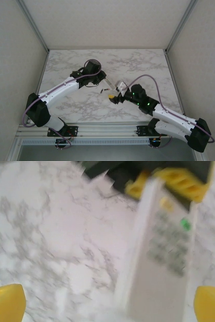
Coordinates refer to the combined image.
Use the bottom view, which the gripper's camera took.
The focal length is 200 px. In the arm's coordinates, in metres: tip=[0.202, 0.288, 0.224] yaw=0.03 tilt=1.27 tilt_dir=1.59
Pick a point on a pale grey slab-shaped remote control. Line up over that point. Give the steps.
Pale grey slab-shaped remote control: at (160, 267)
Where the gripper would land: (109, 309)
Gap right in the image ≈ 0.031 m
Gap up in the image ≈ 0.026 m
Image right, in the arm's axes = (cos(yaw), sin(yaw)) = (cos(0.03), sin(0.03)) = (1.000, 0.030)
Image up, in the arm's axes = (-sin(yaw), cos(yaw)) = (-0.030, 1.000)
Move = gap right * image right + gap up * image up = 0.031 * (1.000, 0.030) + 0.026 * (-0.030, 1.000) = (0.030, 0.027) m
Goal = tip + move = (0.202, 0.288) + (0.030, 0.027) = (0.232, 0.315) m
Length of the move = sqrt(0.030^2 + 0.027^2) = 0.040 m
Already lined up (within 0.02 m)? 0.040 >= 0.02, so no
